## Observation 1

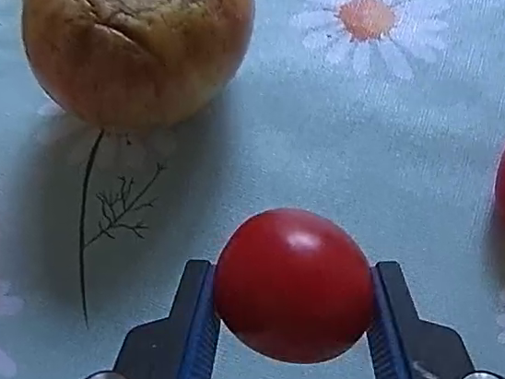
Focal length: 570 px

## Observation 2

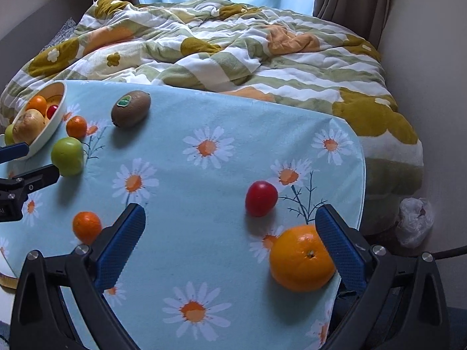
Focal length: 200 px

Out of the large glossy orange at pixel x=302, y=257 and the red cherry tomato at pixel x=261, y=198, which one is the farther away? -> red cherry tomato
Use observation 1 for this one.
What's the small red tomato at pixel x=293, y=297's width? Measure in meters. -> 0.032
